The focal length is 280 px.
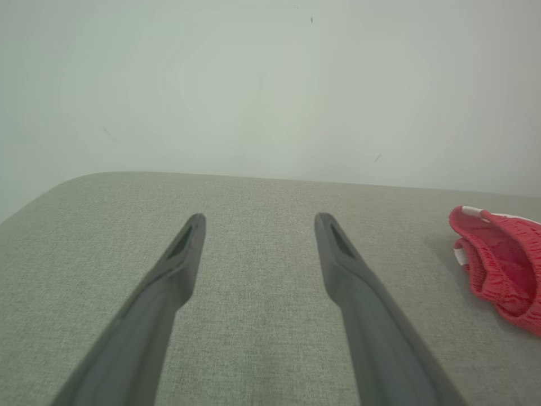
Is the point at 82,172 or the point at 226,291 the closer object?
the point at 226,291

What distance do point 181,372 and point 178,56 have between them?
1.760 ft

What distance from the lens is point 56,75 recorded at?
0.520 meters

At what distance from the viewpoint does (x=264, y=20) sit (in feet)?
1.643

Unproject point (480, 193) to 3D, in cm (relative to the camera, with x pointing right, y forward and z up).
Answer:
(37.0, 48.9, 1.7)

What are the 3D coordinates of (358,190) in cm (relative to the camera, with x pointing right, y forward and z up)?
(13.7, 43.2, 1.8)

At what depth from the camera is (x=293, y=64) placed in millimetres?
534

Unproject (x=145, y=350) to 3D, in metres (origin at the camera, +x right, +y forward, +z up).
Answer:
(-0.029, 0.059, -0.034)

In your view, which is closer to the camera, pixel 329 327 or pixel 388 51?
pixel 329 327

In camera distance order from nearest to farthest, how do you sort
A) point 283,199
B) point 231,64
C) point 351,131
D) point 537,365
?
point 537,365 → point 283,199 → point 231,64 → point 351,131

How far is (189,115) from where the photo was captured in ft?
1.856

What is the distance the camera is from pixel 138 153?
0.594 m

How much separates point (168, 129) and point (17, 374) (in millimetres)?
497

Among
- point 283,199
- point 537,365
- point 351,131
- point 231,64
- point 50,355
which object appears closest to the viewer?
point 50,355

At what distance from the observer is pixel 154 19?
0.492 meters

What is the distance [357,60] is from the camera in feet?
1.759

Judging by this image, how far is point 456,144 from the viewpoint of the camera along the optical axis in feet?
2.021

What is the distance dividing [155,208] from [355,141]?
0.443 metres

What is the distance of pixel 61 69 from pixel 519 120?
958mm

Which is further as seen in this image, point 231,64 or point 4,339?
point 231,64

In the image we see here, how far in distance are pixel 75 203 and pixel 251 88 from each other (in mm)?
375

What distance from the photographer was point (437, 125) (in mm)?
596

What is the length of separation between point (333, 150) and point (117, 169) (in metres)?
0.487
